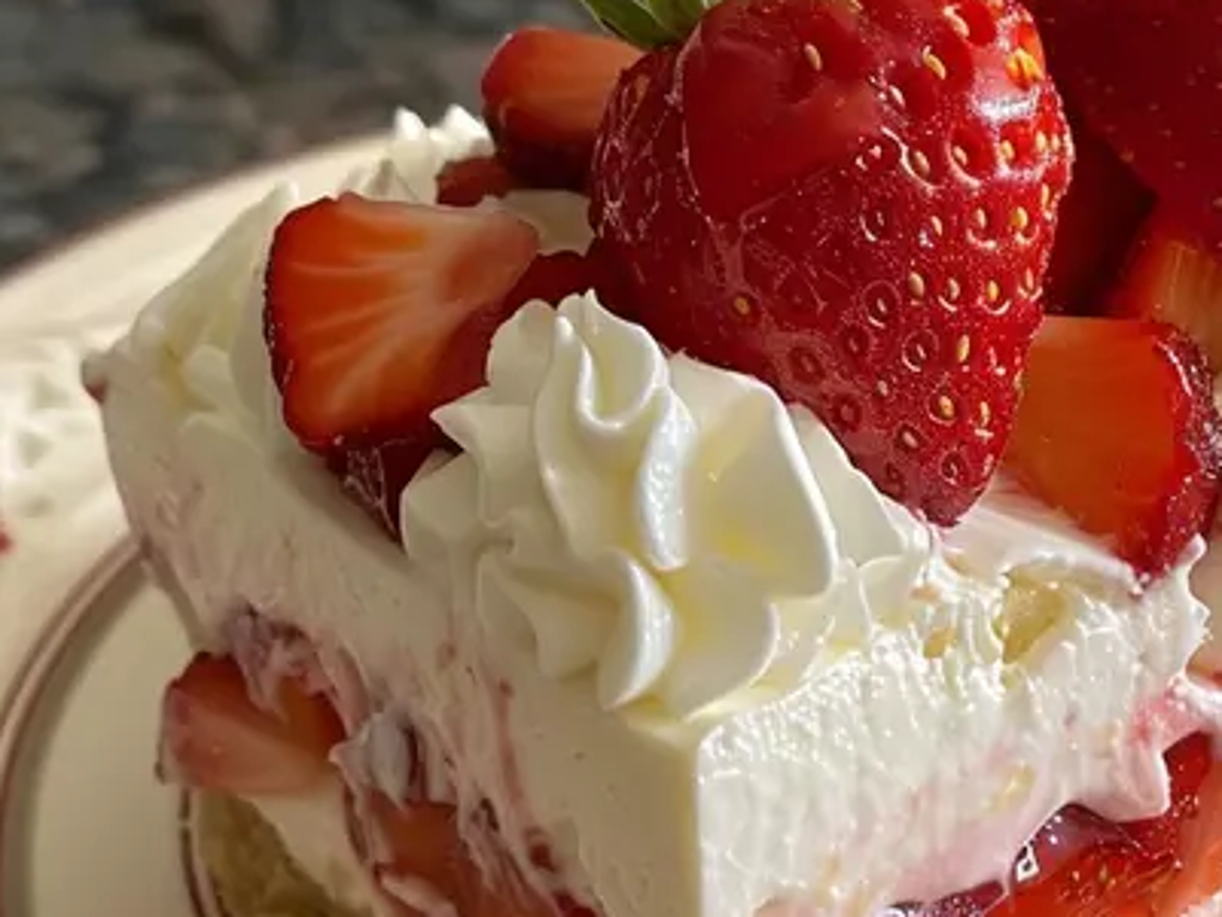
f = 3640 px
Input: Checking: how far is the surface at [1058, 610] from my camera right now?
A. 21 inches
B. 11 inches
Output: B
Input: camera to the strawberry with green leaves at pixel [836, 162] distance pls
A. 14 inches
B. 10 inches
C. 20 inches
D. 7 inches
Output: B
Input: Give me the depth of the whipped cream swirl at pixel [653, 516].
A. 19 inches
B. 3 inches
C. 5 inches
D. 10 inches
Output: D
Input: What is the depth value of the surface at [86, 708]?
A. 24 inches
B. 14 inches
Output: B
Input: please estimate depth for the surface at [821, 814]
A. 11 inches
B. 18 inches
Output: A
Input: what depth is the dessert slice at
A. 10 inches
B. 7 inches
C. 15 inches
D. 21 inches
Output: A
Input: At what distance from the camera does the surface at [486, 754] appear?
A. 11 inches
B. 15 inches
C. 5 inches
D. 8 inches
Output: A
